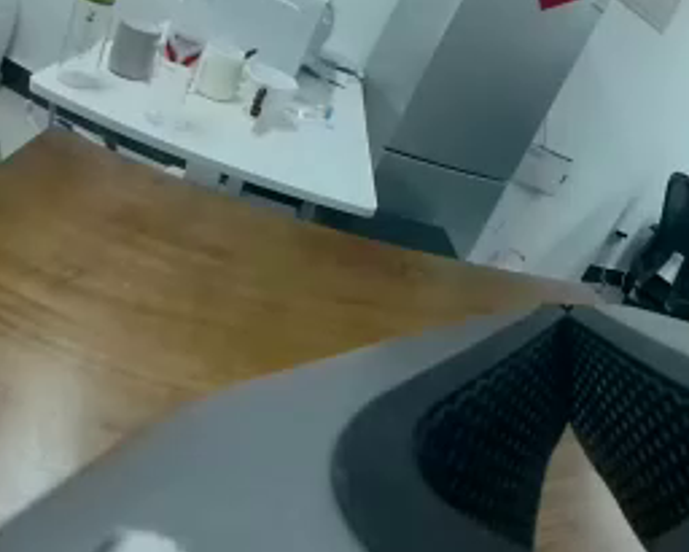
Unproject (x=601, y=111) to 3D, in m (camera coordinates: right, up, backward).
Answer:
(1.157, 0.724, -1.534)

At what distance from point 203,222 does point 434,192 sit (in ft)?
3.028

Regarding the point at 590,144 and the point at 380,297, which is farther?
the point at 590,144

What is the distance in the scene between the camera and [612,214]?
1.911 metres

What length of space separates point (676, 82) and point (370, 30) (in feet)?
5.267

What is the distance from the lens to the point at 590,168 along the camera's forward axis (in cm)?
172.8

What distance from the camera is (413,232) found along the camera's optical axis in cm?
134.0

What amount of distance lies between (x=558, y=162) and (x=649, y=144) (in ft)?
1.982

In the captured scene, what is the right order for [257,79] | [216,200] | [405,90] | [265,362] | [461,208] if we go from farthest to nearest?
[461,208] → [405,90] → [257,79] → [216,200] → [265,362]

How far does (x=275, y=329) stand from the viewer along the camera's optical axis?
0.489 metres

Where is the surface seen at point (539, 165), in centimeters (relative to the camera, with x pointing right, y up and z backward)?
(85.9, 47.3, -168.4)

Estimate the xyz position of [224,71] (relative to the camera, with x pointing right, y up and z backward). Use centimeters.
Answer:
(-25.8, 36.7, -78.8)

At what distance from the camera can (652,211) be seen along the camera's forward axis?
6.316 feet

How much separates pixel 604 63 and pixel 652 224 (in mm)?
1166

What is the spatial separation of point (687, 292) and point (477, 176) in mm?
1236

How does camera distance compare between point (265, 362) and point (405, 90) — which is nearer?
point (265, 362)

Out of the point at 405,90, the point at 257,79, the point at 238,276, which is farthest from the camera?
the point at 405,90

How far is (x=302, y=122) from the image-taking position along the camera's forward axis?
0.900 meters

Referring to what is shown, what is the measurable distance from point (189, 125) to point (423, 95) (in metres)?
0.680

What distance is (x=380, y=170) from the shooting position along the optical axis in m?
1.259

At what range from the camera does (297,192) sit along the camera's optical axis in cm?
69.0

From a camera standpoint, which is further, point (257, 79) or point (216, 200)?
point (257, 79)

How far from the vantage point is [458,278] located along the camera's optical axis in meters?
0.670
